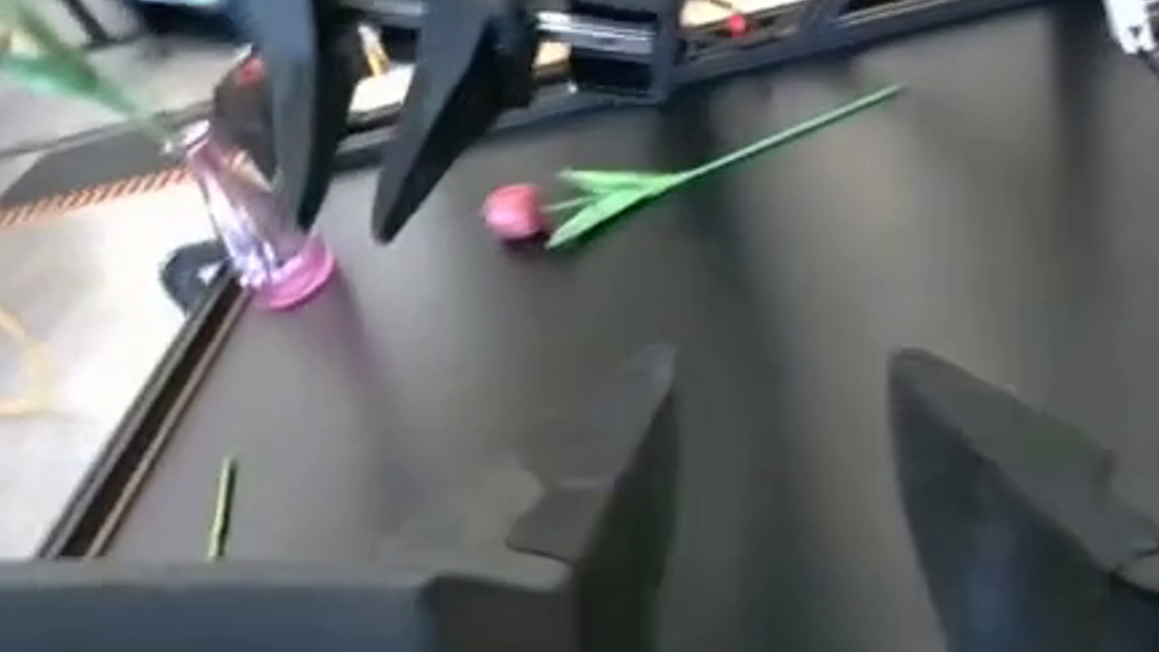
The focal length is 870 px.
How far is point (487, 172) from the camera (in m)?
0.75
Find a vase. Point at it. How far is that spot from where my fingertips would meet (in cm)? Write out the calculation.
Where the fingertips would meet: at (787, 383), depth ≈ 11.0 cm
Vase: at (281, 260), depth ≈ 66.3 cm
Ahead = object depth − fingertip depth = 66.3 − 11.0 = 55.3 cm
Right of the fingertips ≈ -33.8 cm
Down from the fingertips ≈ 0.3 cm
Distance = √(ahead² + right² + down²) = √(55.3² + (-33.8)² + 0.3²) = 64.8 cm
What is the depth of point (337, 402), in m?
0.58
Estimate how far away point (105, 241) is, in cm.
268.5
